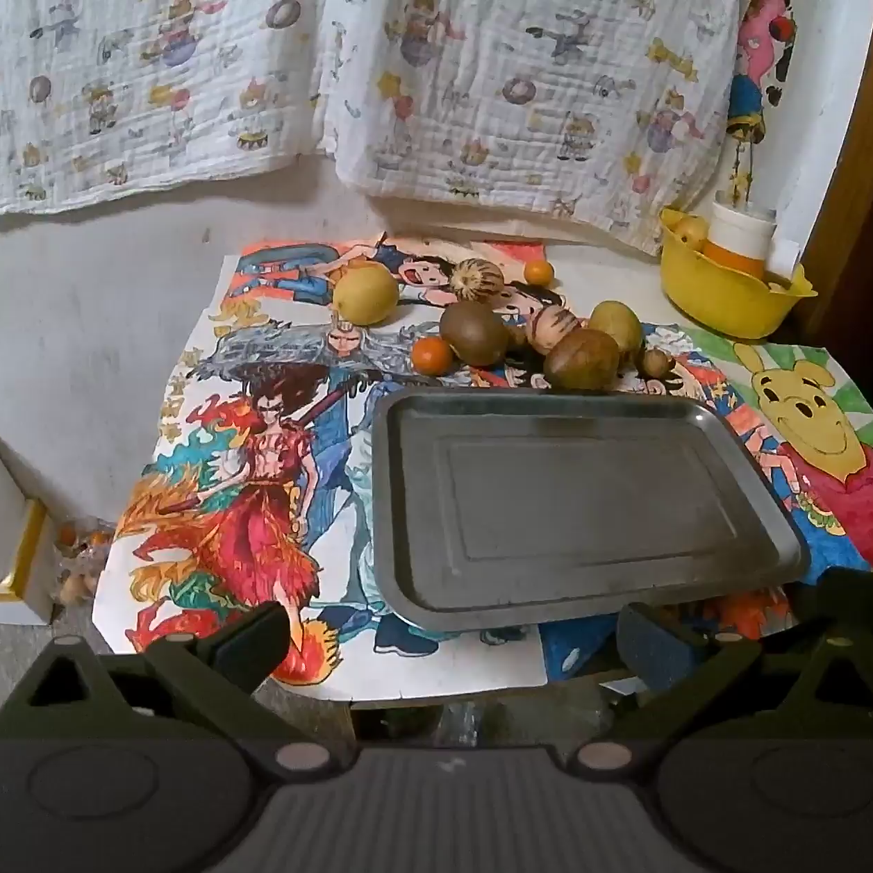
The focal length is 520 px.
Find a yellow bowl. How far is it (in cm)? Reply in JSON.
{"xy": [724, 299], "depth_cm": 49.2}
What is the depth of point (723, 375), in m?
0.464
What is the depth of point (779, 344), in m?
0.555
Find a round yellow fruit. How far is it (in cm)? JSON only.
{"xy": [365, 296], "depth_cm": 42.9}
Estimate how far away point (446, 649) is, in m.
0.265
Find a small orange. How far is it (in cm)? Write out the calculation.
Location: (431, 355)
Edges: (410, 356), (454, 356)
Size in the image = 454 - 410 = 44 px
Real size ≈ 3.6 cm
Distance = focal length · real size / size in the image = 520 · 3.6 / 44 = 42.5 cm
